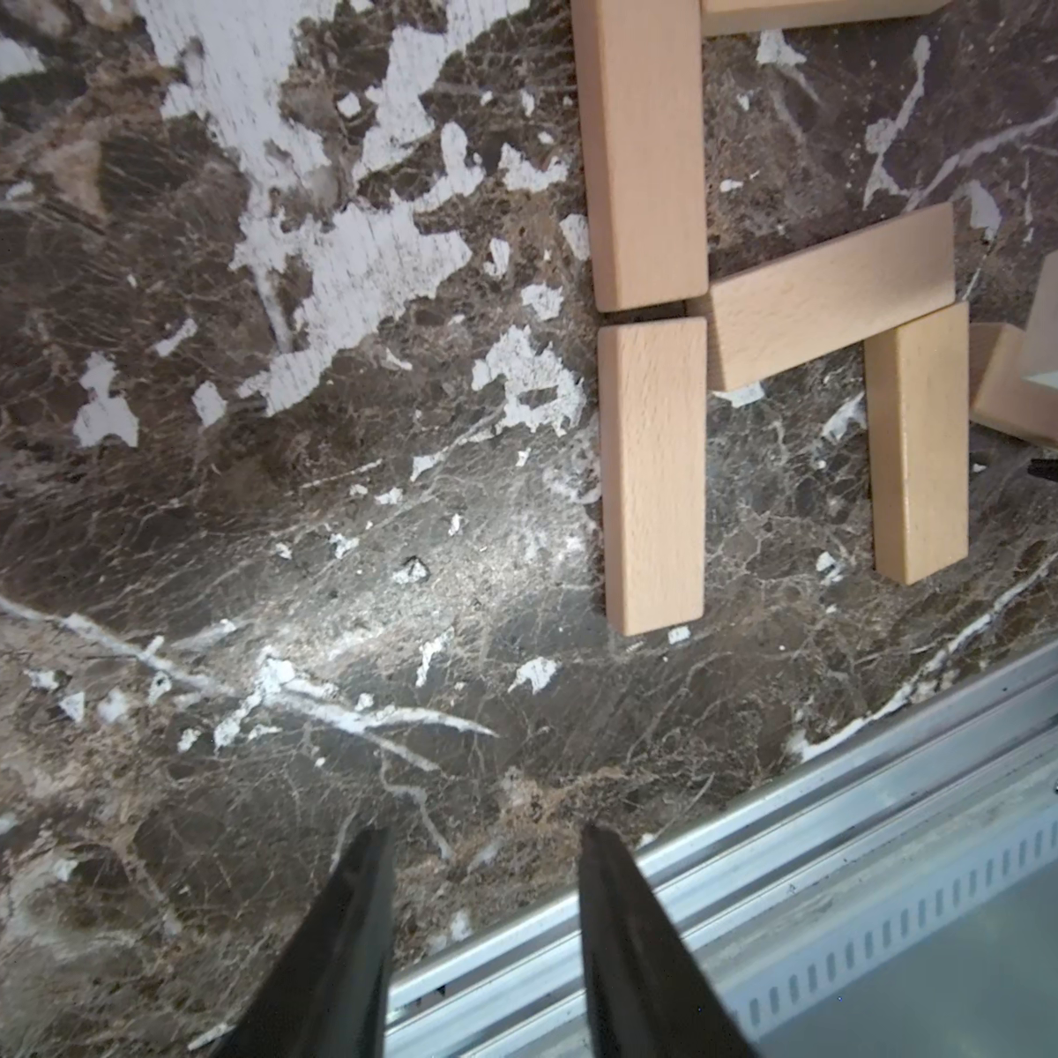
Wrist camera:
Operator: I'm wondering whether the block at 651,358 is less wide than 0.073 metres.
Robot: yes
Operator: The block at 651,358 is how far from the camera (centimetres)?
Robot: 16.7 centimetres
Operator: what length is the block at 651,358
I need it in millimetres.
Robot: 88 millimetres
